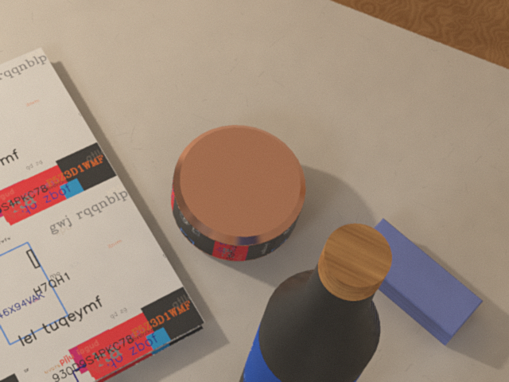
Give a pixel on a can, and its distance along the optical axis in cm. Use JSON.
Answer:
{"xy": [237, 192], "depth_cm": 72.5}

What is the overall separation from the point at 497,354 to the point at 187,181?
227 millimetres

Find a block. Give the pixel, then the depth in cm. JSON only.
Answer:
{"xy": [425, 287], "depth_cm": 72.9}

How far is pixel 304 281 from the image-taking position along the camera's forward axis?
555 mm

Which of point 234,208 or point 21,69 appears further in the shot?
point 21,69

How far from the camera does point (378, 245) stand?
504 mm

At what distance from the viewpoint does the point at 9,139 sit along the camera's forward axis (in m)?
0.749

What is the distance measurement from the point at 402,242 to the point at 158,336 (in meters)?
0.168

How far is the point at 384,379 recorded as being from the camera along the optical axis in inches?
28.36

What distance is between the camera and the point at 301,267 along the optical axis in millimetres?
746

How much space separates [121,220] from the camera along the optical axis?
2.405ft

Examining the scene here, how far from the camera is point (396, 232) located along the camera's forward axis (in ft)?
2.439

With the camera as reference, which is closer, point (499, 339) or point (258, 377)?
point (258, 377)

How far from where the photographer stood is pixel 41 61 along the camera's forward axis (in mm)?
776

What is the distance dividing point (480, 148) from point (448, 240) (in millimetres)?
76

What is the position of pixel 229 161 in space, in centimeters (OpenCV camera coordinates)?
(-1.6, -1.9, 73.4)

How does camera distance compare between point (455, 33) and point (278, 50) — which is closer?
point (278, 50)

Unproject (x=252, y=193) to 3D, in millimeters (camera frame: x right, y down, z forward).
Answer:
(-1, 2, 726)

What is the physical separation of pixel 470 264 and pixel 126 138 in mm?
244
